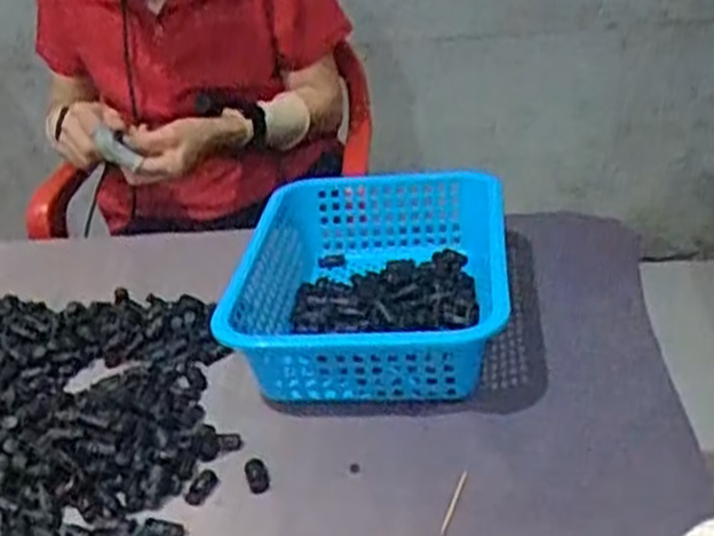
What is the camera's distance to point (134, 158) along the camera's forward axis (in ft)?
3.254

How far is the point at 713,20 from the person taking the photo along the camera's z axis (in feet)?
4.950

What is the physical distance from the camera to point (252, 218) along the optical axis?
1.162 meters

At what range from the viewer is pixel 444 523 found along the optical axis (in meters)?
0.566

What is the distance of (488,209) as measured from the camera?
2.743 ft

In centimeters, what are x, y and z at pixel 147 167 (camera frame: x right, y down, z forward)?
(-24.0, -11.4, 101.4)

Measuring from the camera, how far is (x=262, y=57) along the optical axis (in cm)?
116.1

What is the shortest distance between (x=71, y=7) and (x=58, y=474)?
74.3 centimetres

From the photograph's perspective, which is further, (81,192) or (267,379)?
(81,192)

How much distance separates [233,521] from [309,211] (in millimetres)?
375

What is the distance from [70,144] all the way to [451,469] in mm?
674

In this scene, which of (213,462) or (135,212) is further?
(135,212)

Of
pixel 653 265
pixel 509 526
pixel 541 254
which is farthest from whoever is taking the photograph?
pixel 653 265

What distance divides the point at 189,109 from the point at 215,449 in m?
0.616

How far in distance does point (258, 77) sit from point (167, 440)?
2.204ft

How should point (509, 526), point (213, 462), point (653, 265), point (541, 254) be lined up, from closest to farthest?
point (509, 526) → point (213, 462) → point (541, 254) → point (653, 265)

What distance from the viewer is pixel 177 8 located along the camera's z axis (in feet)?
3.949

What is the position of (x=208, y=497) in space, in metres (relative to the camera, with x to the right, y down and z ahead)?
(-0.102, 0.158, 0.613)

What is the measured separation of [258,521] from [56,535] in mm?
132

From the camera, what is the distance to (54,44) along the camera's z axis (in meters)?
1.220

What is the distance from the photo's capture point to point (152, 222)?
47.80 inches

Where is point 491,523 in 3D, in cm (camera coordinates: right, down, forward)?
(8.6, 16.4, 56.6)

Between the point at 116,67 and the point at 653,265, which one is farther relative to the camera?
the point at 653,265
